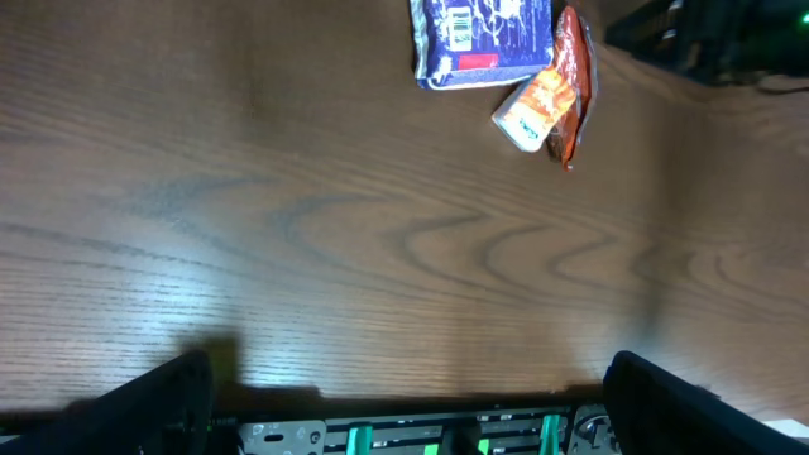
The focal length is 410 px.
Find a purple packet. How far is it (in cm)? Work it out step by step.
Pixel: (484, 38)
Edges: (416, 44), (553, 44)
Span in pixels = 553 - 416 = 137 px
Actual span ≈ 12.5 cm
Depth = focal length · actual span / span in pixels = 410 · 12.5 / 137 = 37.4 cm
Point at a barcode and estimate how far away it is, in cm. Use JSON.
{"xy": [456, 46], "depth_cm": 33.9}
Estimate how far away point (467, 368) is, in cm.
45.2
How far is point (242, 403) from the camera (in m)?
0.358
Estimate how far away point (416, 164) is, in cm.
39.7
